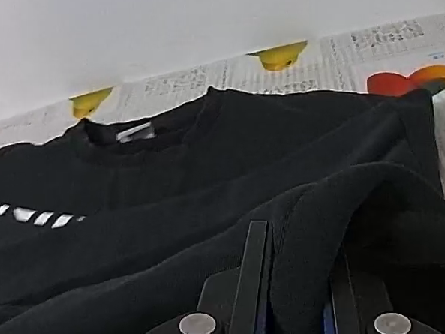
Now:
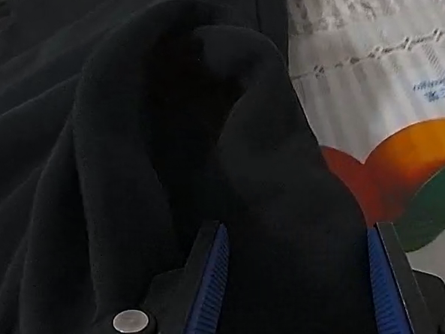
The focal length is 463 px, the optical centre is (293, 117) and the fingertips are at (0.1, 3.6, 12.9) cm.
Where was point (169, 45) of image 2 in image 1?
[368, 215]
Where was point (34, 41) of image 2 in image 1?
[215, 178]
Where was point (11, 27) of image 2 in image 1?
[185, 157]
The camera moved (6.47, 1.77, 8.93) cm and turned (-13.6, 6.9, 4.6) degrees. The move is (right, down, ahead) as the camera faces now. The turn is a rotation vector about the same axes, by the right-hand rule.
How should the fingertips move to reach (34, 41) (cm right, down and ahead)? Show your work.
In image 1: (215, 178)
Lens distortion: too large to triangulate
Estimated depth ≈ 25.6 cm
Right of the camera ≈ -16.4 cm
Down from the camera ≈ -4.8 cm
From the fingertips = (right, down, depth) - fingertips = (-16.4, -4.8, 25.6) - (0.1, 3.6, 12.9) = (-16.5, -8.4, 12.7) cm
Between the fingers? no
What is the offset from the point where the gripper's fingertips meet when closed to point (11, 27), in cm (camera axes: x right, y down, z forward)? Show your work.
In image 1: (185, 157)
Lens distortion: too large to triangulate
Estimated depth ≈ 27.6 cm
Right of the camera ≈ -19.7 cm
Down from the camera ≈ -6.3 cm
From the fingertips = (right, down, depth) - fingertips = (-19.7, -6.3, 27.6) - (0.1, 3.6, 12.9) = (-19.8, -9.9, 14.7) cm
Between the fingers? no
